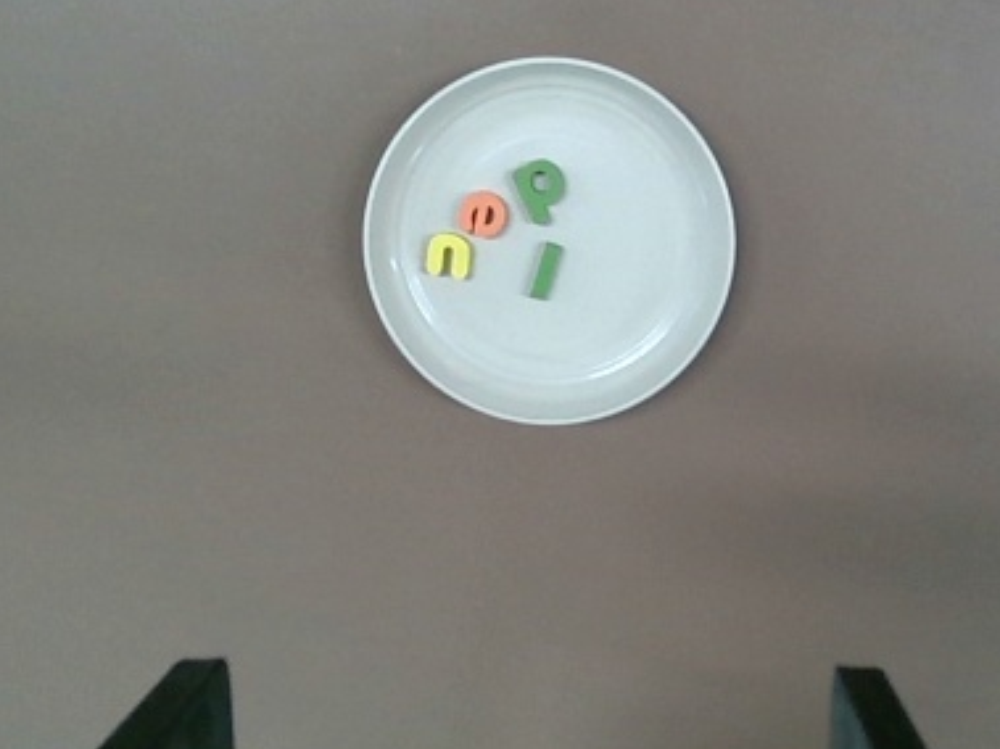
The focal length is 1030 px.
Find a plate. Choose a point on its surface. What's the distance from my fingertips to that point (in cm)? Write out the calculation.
Where the fingertips would meet: at (541, 690), depth ≈ 16.4 cm
Plate: at (558, 320), depth ≈ 57.4 cm
Forward = object depth - fingertip depth = 57.4 - 16.4 = 41.0 cm
Right of the fingertips ≈ -1.8 cm
Down from the fingertips ≈ -5.9 cm
Distance = √(forward² + right² + down²) = √(41.0² + (-1.8)² + (-5.9)²) = 41.5 cm
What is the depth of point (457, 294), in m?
0.57
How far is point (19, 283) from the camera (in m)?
0.57
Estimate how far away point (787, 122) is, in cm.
55.5
